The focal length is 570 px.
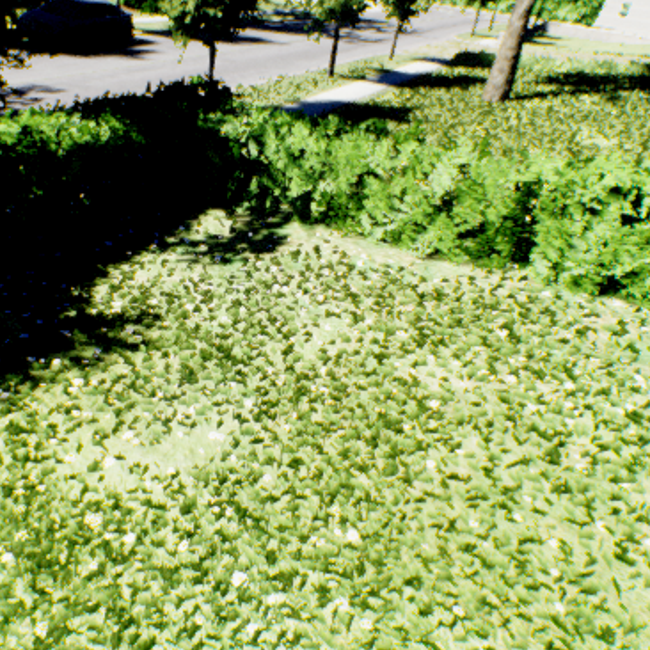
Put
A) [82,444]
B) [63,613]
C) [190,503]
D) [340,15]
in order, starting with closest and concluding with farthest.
[63,613] < [190,503] < [82,444] < [340,15]

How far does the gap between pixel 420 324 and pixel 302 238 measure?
2.66m

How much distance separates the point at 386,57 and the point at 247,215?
21442 mm

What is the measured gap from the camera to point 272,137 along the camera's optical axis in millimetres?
8570

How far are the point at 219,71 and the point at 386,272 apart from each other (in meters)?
15.7

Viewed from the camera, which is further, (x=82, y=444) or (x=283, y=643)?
(x=82, y=444)

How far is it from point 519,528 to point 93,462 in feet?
10.4

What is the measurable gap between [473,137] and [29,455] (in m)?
13.5

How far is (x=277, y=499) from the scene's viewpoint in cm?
434

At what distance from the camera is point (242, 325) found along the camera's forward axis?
6.34 meters

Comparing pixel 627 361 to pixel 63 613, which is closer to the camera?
pixel 63 613

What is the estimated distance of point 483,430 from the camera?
5282 mm

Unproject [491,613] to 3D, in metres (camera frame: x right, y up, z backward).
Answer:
(0.97, -1.73, -3.78)

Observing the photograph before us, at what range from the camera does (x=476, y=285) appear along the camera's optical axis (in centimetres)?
764

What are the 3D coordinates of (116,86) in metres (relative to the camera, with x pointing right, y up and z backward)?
(-6.39, 7.33, -16.16)

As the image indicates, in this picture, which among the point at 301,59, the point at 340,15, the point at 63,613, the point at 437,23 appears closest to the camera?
the point at 63,613

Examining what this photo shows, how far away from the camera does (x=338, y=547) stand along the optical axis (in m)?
4.05

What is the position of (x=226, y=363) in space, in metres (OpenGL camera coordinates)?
(-1.02, -0.37, -5.68)

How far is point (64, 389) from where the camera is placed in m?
5.04

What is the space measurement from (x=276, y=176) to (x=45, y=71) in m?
11.8

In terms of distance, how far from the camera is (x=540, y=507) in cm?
459

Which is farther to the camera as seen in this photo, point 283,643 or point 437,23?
point 437,23

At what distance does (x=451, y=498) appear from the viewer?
4525 millimetres
